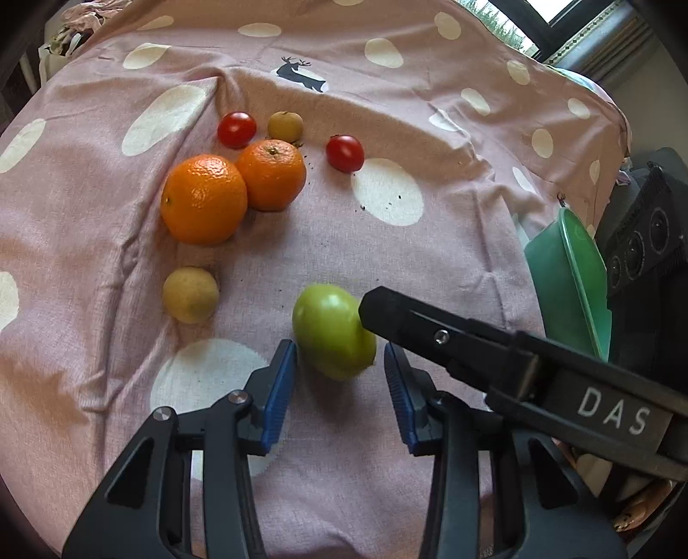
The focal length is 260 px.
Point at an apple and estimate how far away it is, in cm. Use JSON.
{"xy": [333, 340], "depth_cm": 10.4}
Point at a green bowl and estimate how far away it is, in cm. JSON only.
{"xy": [564, 261], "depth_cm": 15.4}
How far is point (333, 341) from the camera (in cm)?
10.4
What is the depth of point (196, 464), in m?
0.080
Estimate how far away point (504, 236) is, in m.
0.201
